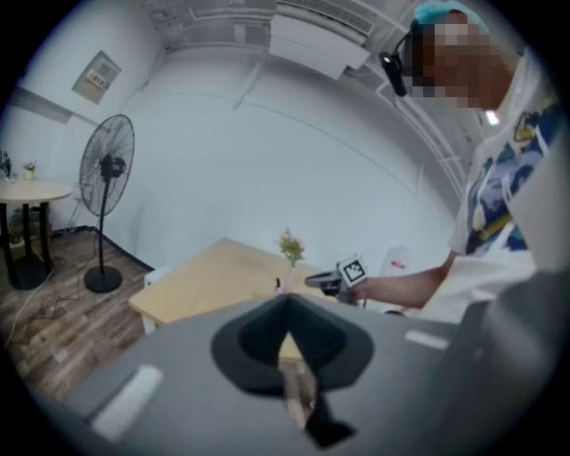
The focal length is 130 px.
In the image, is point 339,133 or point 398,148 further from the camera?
point 398,148

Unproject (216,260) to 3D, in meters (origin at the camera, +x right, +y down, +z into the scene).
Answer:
(-0.388, 0.188, 0.698)

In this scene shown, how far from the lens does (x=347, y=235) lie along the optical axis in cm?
136.5

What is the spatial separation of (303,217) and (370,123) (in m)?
1.570

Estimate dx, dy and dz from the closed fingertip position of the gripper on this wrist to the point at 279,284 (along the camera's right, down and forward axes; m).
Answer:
(-0.033, 0.171, 0.391)

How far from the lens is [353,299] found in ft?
1.198

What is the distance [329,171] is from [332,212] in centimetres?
42.2

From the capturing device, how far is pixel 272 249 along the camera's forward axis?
1271 millimetres

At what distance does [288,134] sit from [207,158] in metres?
0.829

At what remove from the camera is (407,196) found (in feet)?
4.863

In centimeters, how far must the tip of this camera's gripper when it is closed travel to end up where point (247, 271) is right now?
68.7

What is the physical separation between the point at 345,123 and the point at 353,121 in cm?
13.7

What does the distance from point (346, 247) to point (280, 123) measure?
1.482 metres

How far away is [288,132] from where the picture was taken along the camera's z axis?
1.184 meters

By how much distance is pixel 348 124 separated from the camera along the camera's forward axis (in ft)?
4.140

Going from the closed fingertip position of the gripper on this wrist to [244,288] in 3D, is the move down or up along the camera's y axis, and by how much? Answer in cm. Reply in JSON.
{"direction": "down", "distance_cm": 21.9}

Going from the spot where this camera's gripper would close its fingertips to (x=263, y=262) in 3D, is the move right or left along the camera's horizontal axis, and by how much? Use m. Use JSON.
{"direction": "left", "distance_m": 0.170}

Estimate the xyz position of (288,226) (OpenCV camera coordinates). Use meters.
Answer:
(0.024, -0.006, 1.267)

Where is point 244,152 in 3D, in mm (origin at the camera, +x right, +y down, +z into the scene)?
(-390, -711, 1151)

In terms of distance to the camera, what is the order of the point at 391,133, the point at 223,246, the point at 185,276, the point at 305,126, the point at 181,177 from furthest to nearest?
the point at 391,133
the point at 305,126
the point at 181,177
the point at 223,246
the point at 185,276

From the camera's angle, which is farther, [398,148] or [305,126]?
[398,148]

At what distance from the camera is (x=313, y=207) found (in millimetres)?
1283

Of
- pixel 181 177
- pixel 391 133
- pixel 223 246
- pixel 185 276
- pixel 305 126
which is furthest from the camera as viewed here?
pixel 391 133

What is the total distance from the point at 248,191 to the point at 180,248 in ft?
2.992

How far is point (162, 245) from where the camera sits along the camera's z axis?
44.32 inches

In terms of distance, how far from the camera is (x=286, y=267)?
1.016 meters
